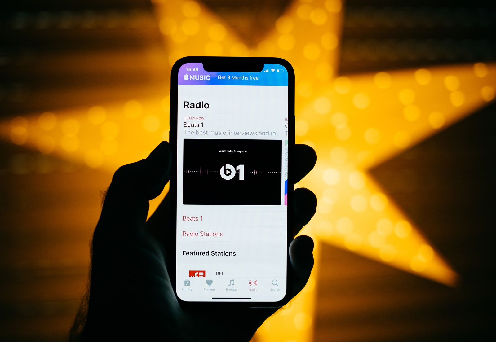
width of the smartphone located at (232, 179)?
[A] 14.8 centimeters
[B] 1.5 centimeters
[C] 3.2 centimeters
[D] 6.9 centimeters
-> [D]
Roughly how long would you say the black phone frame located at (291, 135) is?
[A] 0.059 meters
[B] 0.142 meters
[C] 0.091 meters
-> [B]
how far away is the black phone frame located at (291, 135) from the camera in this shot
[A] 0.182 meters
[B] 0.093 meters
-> [A]
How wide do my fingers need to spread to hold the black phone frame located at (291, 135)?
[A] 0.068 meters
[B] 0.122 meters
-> [A]
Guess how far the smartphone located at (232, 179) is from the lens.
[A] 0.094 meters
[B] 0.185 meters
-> [B]
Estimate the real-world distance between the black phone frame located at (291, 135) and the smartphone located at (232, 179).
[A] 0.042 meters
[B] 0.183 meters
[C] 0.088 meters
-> [A]
